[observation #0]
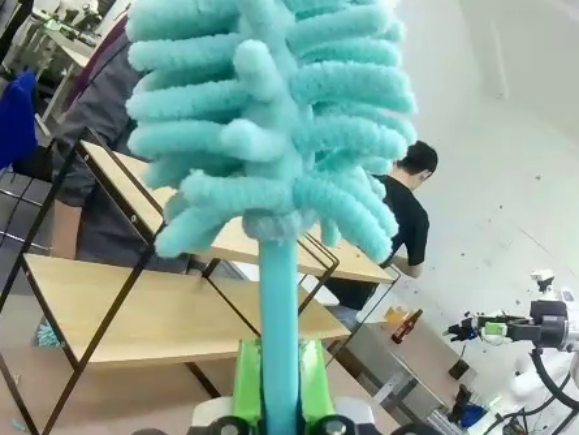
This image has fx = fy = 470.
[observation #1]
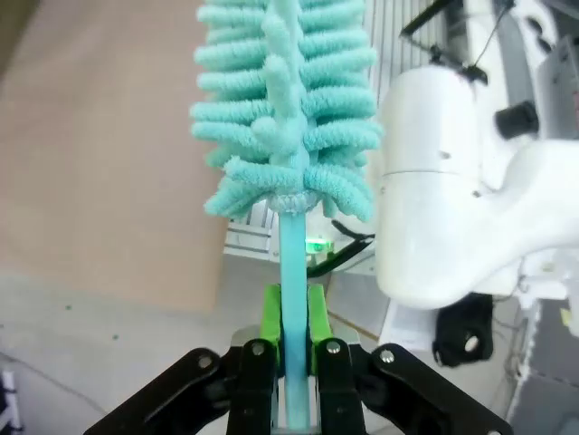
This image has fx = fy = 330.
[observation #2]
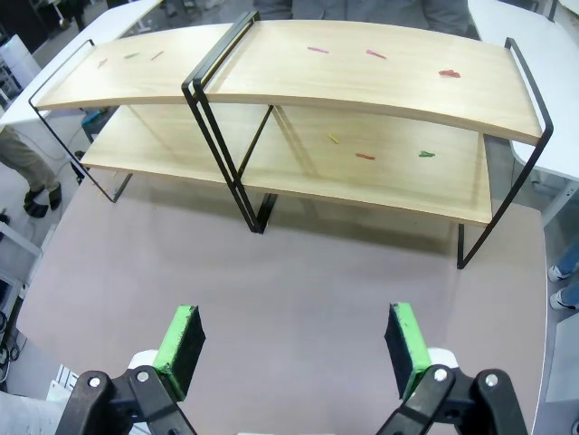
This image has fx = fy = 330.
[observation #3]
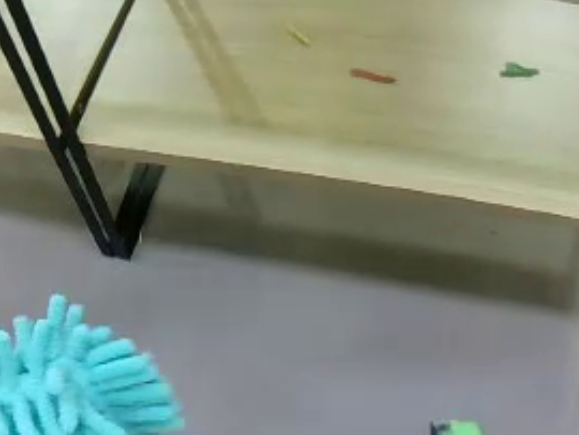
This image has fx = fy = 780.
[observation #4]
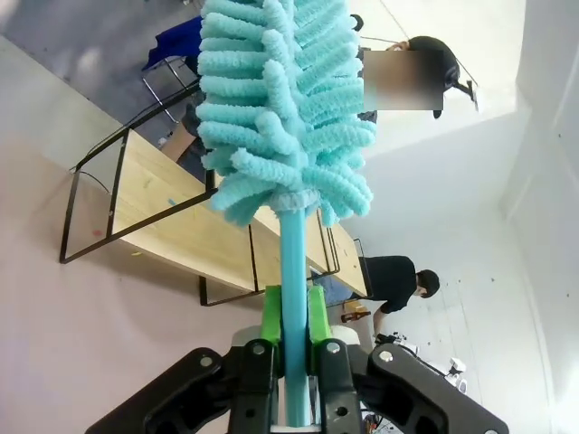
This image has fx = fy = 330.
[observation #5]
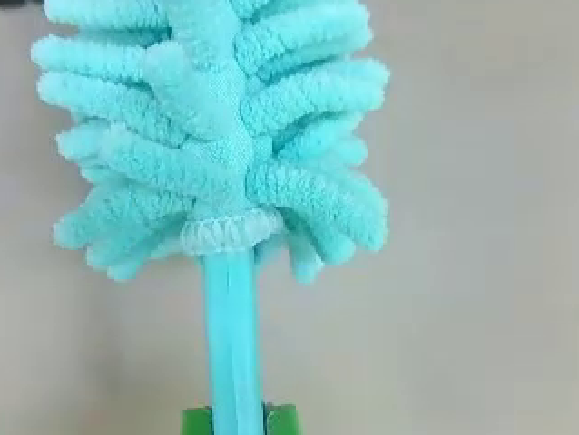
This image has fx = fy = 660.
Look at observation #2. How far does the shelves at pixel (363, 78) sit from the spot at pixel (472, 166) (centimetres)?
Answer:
26.2 centimetres
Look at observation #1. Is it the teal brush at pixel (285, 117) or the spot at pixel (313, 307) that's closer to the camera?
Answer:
the teal brush at pixel (285, 117)
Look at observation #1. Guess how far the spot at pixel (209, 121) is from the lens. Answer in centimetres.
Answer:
11.1 centimetres
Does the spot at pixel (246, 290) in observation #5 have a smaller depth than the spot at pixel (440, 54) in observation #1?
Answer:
yes
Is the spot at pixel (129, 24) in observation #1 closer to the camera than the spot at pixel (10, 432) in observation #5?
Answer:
no
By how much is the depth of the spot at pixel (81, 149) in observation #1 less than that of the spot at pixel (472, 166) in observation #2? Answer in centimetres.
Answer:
7.2 centimetres
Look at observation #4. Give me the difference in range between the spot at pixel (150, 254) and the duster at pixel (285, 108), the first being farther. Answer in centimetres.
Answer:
36.8 centimetres
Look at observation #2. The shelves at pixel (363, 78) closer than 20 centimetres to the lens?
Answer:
no
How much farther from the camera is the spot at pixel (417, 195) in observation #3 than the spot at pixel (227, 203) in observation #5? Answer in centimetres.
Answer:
35.7 centimetres
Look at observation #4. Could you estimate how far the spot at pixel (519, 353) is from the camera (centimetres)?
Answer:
251.2 centimetres
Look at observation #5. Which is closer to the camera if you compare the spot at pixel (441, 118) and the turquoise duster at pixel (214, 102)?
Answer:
the turquoise duster at pixel (214, 102)
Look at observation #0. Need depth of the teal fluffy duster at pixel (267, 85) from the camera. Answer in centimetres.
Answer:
9.9 centimetres
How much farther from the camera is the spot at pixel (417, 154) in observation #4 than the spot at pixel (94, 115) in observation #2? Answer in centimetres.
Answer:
63.8 centimetres
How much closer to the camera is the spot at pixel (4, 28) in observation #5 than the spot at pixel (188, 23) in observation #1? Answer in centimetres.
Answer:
21.7 centimetres
